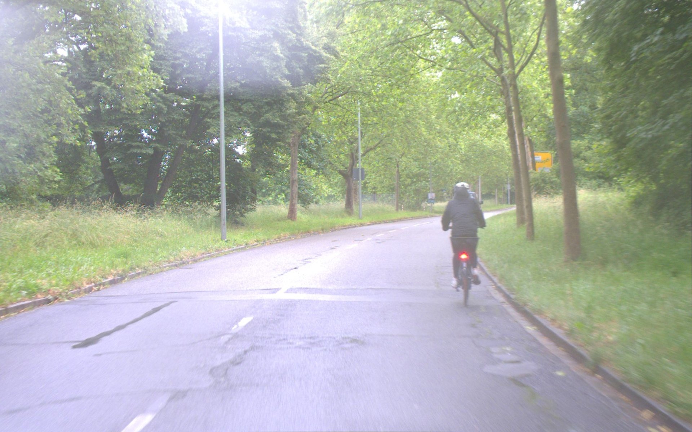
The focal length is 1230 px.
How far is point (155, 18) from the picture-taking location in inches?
1337

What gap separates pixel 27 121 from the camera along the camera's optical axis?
133 ft

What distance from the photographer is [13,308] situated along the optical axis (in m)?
17.4

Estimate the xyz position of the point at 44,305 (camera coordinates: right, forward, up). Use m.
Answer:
(-4.48, 18.45, -1.40)

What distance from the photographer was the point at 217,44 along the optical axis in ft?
159

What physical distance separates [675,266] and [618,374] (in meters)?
9.09

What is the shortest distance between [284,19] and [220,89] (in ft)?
12.7

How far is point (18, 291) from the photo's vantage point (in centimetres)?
1868

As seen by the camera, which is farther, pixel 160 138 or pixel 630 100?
pixel 160 138

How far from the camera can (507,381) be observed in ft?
35.3

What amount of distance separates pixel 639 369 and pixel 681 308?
13.4 ft

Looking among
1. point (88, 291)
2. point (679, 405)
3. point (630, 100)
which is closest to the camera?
point (679, 405)

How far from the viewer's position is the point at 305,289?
20.9 meters

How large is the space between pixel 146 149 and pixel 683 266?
31.9 meters

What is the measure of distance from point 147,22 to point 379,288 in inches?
693

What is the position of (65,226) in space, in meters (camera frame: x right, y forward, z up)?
(-6.50, 28.87, -0.34)

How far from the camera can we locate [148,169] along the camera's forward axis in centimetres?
4823

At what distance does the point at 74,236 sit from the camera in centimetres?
3233

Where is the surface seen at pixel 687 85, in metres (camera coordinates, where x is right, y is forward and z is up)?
(7.77, 27.94, 2.83)

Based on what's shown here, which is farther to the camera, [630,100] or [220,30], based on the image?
[220,30]

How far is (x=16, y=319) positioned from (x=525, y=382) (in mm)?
8674

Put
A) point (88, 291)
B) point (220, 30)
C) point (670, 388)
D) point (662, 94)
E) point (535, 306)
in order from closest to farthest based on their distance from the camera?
point (670, 388) → point (535, 306) → point (88, 291) → point (662, 94) → point (220, 30)
